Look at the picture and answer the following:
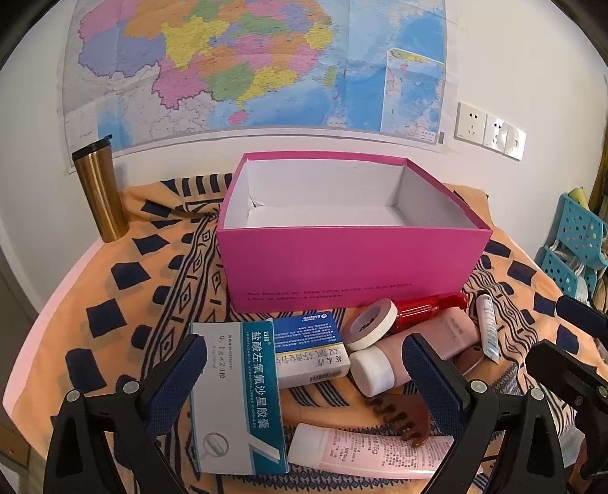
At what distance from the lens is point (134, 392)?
0.05m

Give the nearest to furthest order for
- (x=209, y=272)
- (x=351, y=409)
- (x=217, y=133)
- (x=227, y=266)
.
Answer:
1. (x=351, y=409)
2. (x=227, y=266)
3. (x=209, y=272)
4. (x=217, y=133)

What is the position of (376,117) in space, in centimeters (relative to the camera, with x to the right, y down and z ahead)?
(14.2, -25.8, 41.6)

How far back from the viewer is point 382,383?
0.16 metres

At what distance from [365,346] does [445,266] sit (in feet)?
0.46

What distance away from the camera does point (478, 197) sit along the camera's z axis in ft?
1.54

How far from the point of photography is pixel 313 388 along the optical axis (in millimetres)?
179

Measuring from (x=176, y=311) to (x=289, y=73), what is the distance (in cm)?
43.8

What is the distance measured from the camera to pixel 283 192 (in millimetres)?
436

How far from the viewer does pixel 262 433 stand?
121 millimetres

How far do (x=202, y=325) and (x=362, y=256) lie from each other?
0.15 metres

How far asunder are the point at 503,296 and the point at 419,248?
200 millimetres

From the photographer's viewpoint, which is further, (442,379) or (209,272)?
(209,272)

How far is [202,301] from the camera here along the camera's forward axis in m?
0.26

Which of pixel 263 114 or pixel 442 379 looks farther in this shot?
pixel 263 114

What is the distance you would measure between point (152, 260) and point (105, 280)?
8.7cm

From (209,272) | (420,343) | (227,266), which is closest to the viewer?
(420,343)

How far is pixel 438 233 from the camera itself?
215 mm

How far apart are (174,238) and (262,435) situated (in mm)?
344

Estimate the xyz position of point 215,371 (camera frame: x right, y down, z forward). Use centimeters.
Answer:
(-6.2, 8.6, 14.5)

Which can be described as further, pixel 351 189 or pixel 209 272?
pixel 351 189

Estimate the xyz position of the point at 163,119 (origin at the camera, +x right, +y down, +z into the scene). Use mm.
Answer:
(-299, -279, 405)

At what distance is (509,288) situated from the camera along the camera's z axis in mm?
281
